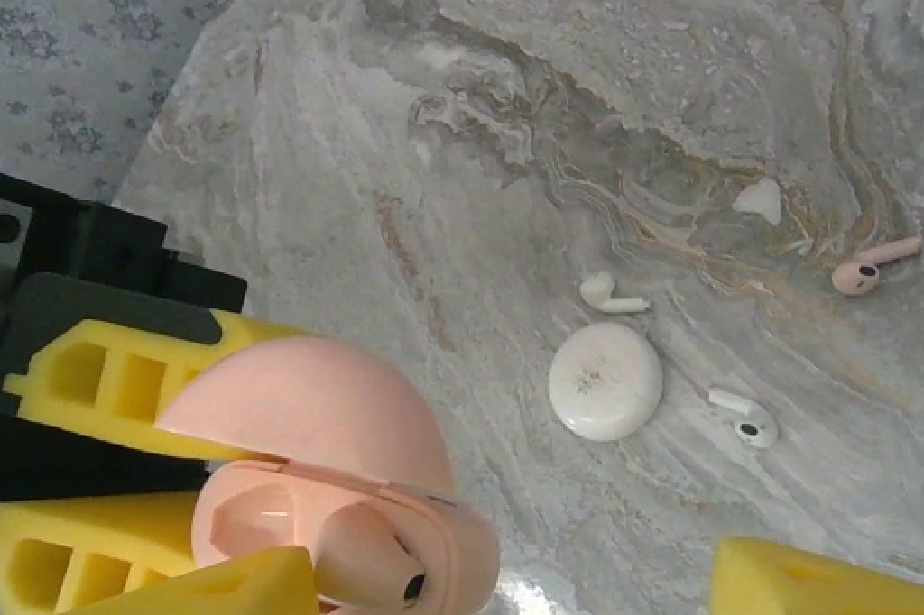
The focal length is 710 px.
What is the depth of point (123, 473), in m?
0.155
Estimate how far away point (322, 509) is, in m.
0.102
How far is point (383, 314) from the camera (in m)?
0.396
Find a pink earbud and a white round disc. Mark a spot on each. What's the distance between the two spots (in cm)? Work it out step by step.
Pink earbud: at (858, 273), depth ≈ 24.9 cm
White round disc: at (605, 379), depth ≈ 28.8 cm
Difference in the image plane ≈ 9.4 cm
Depth difference = 28.8 - 24.9 = 3.9 cm
Distance = √(difference in the image plane² + depth difference²) = √(9.4² + 3.9²) = 10.2 cm
